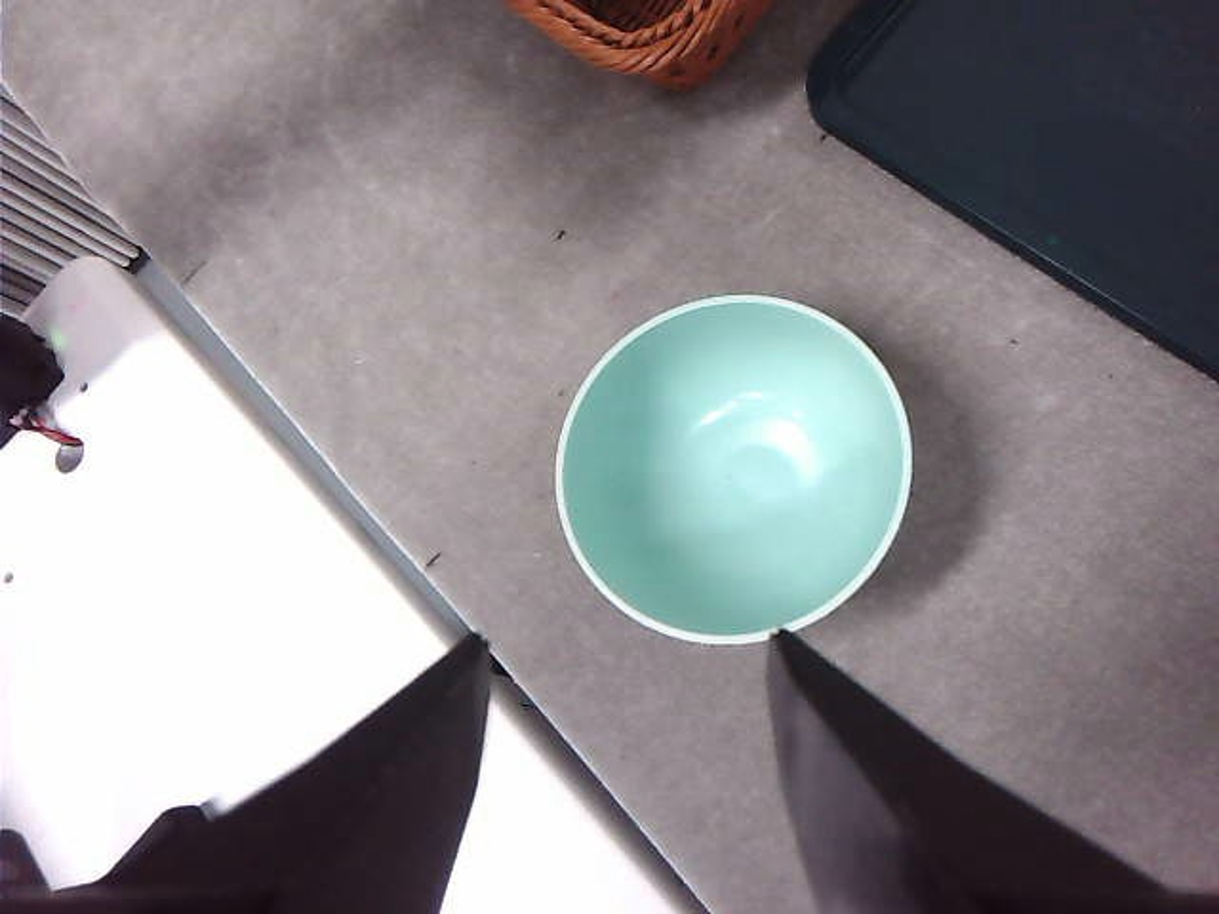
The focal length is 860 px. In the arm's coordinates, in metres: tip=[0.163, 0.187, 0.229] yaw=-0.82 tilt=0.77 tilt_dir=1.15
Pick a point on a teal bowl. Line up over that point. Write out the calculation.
Teal bowl: at (734, 461)
Spot straight below the gripper: (826, 714)
Gap right in the image ≈ -0.029 m
Gap up in the image ≈ 0.095 m
Image right, in the arm's axes = (cos(yaw), sin(yaw)) = (cos(-0.82), sin(-0.82)) = (0.682, -0.731)
Image up, in the arm's axes = (-sin(yaw), cos(yaw)) = (0.731, 0.682)
Move = gap right × image right + gap up × image up = -0.029 × (0.682, -0.731) + 0.095 × (0.731, 0.682) = (0.050, 0.086) m
New position = tip + move = (0.163, 0.187) + (0.050, 0.086) = (0.213, 0.273) m
Length of the move = √(0.050² + 0.086²) = 0.099 m
Lined up already (within 0.02 m)? 0.099 ≥ 0.02, so no
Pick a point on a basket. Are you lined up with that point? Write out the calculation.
Basket: at (675, 42)
Spot straight below the gripper: (826, 714)
Gap right in the image ≈ -0.032 m
Gap up in the image ≈ 0.243 m
Image right, in the arm's axes = (cos(yaw), sin(yaw)) = (cos(-0.82), sin(-0.82)) = (0.682, -0.731)
Image up, in the arm's axes = (-sin(yaw), cos(yaw)) = (0.731, 0.682)
Move = gap right × image right + gap up × image up = -0.032 × (0.682, -0.731) + 0.243 × (0.731, 0.682) = (0.156, 0.189) m
New position = tip + move = (0.163, 0.187) + (0.156, 0.189) = (0.319, 0.376) m
Length of the move = √(0.156² + 0.189²) = 0.245 m
Lined up (within 0.02 m)? 0.245 ≥ 0.02, so no
